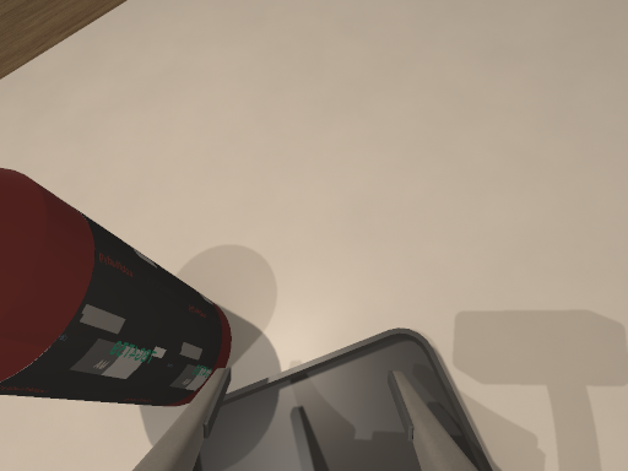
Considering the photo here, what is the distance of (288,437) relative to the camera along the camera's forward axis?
20.5 cm

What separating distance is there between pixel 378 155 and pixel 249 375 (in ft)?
0.579

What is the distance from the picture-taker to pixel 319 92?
32.0 centimetres

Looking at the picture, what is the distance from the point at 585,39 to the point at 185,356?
14.25 inches

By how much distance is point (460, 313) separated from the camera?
0.220 m

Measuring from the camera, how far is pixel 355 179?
275 millimetres

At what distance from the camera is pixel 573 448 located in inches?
7.21

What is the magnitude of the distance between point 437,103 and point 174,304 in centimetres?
23.9

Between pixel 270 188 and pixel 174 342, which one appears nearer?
pixel 174 342

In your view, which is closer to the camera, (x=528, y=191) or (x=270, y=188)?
(x=528, y=191)

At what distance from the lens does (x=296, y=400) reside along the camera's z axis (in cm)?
21.3

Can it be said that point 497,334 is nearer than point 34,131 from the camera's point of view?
Yes

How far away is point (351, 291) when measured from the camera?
0.238m

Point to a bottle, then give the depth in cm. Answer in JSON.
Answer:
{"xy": [95, 310], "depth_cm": 12.9}

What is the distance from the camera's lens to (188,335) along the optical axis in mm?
186

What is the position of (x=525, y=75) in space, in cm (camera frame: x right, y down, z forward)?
(16.2, -12.2, 28.8)

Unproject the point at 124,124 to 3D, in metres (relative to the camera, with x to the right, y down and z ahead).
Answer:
(-0.175, -0.102, 0.348)

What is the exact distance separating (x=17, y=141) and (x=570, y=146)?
0.475m
